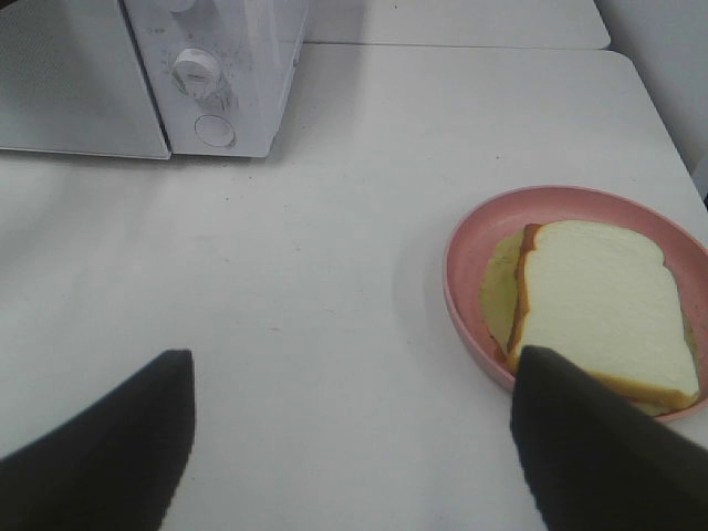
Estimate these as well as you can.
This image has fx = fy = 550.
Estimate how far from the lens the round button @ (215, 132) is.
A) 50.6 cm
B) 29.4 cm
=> A
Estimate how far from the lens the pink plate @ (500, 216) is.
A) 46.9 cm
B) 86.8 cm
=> A
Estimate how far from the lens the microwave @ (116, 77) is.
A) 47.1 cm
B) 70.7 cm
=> A
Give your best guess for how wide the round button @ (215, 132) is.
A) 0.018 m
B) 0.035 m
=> B
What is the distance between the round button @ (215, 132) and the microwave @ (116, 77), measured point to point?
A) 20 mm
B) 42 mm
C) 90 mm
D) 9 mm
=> C
